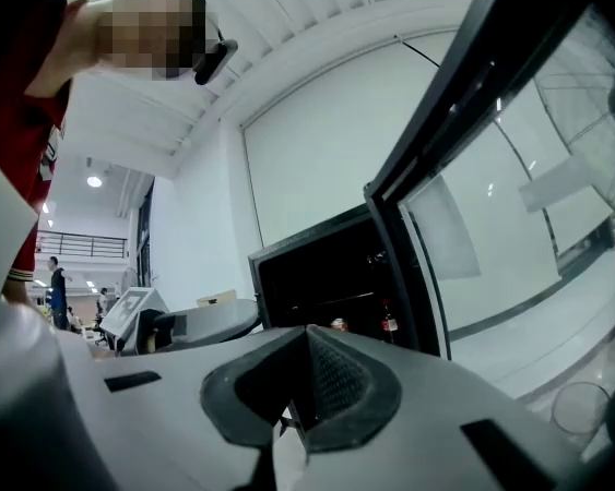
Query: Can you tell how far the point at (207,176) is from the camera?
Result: The point at (207,176) sits 1391mm from the camera.
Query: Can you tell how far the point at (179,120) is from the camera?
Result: The point at (179,120) sits 1430mm from the camera.
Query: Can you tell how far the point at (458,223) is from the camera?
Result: The point at (458,223) sits 142mm from the camera.
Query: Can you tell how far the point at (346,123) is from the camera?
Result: The point at (346,123) sits 1019mm from the camera.
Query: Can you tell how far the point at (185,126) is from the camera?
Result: The point at (185,126) sits 1530mm from the camera.
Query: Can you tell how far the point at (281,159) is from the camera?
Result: The point at (281,159) sits 1257mm from the camera.
